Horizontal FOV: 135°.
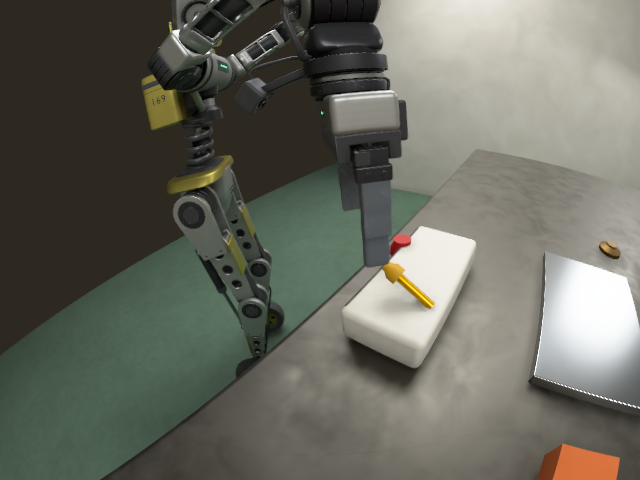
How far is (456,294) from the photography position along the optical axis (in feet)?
0.992

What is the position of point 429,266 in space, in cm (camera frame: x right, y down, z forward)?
(13.8, 3.3, 32.3)

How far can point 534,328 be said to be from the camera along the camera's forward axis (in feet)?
0.825

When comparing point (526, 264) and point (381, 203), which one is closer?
point (381, 203)

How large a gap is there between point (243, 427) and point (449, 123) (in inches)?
105.79

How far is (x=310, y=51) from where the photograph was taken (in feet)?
0.563

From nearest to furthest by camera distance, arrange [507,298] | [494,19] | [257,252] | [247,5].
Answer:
1. [507,298]
2. [247,5]
3. [257,252]
4. [494,19]

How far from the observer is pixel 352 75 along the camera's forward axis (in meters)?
0.169

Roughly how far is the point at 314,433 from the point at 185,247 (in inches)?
98.87

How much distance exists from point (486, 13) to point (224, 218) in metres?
2.573

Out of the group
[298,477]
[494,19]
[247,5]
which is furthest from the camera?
[494,19]

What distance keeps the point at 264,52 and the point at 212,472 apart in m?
1.076

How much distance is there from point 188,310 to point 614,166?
11.566 feet

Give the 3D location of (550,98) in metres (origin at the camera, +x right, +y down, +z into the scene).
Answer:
(1.893, -1.162, 1.440)

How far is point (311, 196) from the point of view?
3033 millimetres

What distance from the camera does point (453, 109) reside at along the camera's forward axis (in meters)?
2.098

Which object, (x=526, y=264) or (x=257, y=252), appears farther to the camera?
(x=257, y=252)

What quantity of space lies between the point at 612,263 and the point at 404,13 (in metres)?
2.697

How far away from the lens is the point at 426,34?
1.859 m

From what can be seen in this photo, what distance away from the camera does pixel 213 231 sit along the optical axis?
28.11 inches

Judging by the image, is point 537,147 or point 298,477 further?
point 537,147

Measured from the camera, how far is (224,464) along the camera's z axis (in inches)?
6.96

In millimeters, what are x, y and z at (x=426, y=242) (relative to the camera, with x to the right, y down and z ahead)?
(153, 4, 370)
